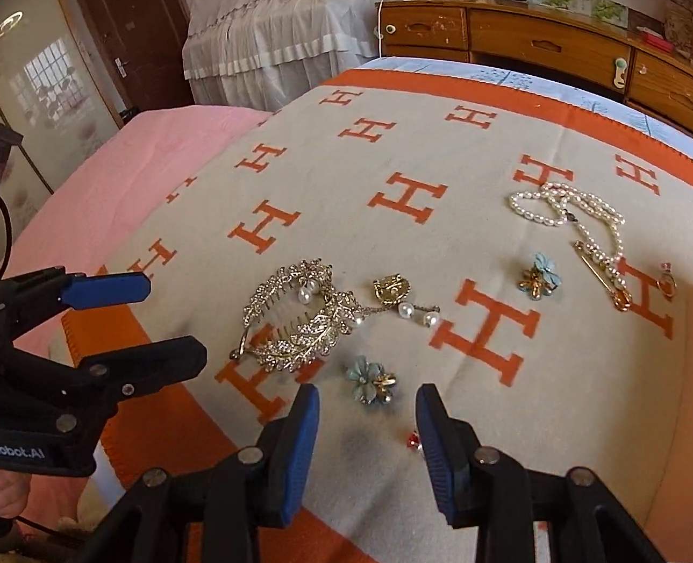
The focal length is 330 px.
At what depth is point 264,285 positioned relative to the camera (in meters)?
0.20

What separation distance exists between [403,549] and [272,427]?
7.7cm

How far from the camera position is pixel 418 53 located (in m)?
0.91

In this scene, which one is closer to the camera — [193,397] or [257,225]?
[193,397]

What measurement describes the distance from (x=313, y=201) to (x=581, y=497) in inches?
9.32

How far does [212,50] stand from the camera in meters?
1.41

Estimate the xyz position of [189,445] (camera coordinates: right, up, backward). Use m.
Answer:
(-0.086, -0.086, -0.147)

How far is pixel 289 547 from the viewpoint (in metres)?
0.11

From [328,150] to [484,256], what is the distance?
0.18m

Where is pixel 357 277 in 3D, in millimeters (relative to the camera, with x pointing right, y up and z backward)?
(6, 2, -188)

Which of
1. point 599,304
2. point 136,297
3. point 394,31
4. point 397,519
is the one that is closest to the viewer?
point 397,519

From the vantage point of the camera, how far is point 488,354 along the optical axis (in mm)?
142

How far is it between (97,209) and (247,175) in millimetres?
787

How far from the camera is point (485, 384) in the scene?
0.13 meters

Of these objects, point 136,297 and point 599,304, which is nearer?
point 599,304

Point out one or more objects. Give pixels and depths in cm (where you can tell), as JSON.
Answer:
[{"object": "pearl necklace", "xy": [565, 206]}, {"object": "gold pin", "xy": [602, 273], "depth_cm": 15.1}, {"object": "gold pearl earring", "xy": [398, 294], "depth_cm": 16.9}, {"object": "gold rhinestone hair comb", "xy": [296, 316]}]

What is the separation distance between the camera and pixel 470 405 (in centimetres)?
13.0

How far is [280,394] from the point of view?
15.5 cm
